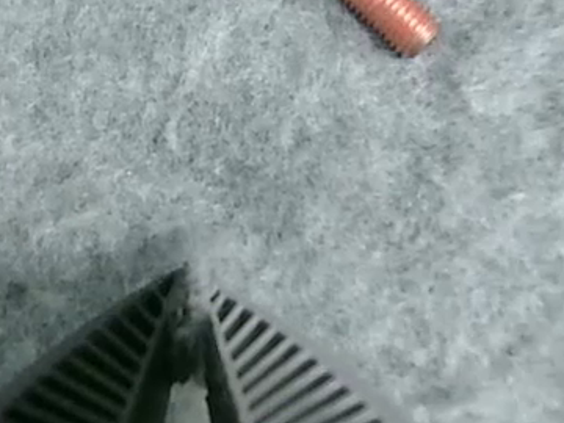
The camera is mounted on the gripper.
1. From the camera's viewpoint, is point <376, 144> closer in than point <69, 364>? Return a boolean.
False
2. How far away does point <90, 353> sit from the point where this was shot?
10.3 centimeters.
3. What is the direct line distance between point <321, 271> and point <376, 144>?
2.5 centimeters.
4. Find the real distance, not the image one, between point <90, 353> and point <14, 209>.
4.2 centimeters.
5. Not the pixel distance, the real one: how far is point <517, 210> from point <69, 364>?
7.8 centimeters.
6. I'm checking: point <517, 210> further than 30 centimeters from the camera? Return a boolean.
False
7. camera to point <547, 274> distance pls
12.4 centimeters.
